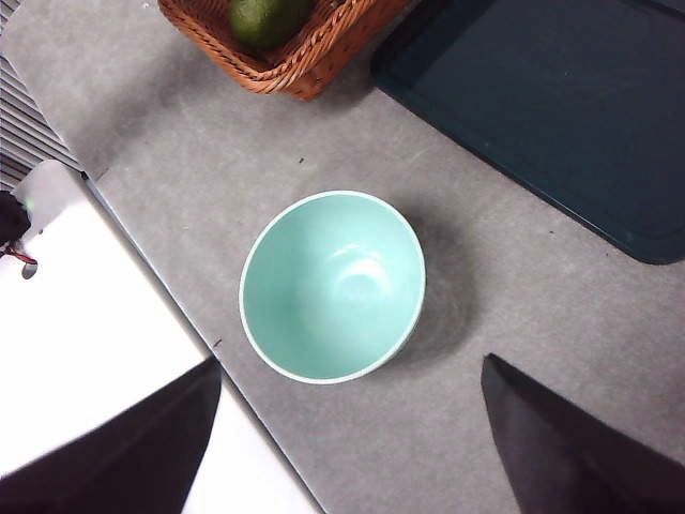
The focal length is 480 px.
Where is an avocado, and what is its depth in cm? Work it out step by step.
Location: (267, 19)
Edges: (230, 25), (303, 25)
Apparent size = 303 - 230 = 73 px
Physical size ≈ 6.4 cm
Depth = focal length · physical size / apparent size = 480 · 6.4 / 73 = 42.1 cm
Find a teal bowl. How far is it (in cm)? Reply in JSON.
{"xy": [333, 285], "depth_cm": 35.2}
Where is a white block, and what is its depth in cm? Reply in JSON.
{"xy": [96, 310], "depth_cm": 42.0}
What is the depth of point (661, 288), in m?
0.283
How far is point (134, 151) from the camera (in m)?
0.468
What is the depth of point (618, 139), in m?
0.315
